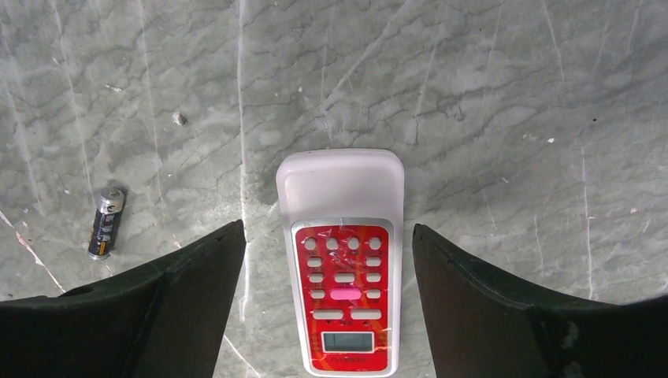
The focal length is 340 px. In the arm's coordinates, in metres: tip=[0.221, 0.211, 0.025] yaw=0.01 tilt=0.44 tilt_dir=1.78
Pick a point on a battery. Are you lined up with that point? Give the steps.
Battery: pixel (112, 197)
Where the gripper would land: (327, 228)
Gap right in the picture ≈ -0.104 m
Gap up in the picture ≈ 0.008 m
Picture right, in the arm's axes = (cos(yaw), sin(yaw)) = (cos(0.01), sin(0.01)) = (1.000, 0.010)
Picture up, in the arm's axes = (-sin(yaw), cos(yaw)) = (-0.010, 1.000)
Move = gap right × picture right + gap up × picture up = -0.104 × (1.000, 0.010) + 0.008 × (-0.010, 1.000) = (-0.104, 0.007) m
Goal = tip + move = (0.221, 0.211) + (-0.104, 0.007) = (0.117, 0.218) m
Distance to move = √((-0.104)² + 0.007²) = 0.104 m
Lined up (within 0.02 m)? 0.104 ≥ 0.02, so no
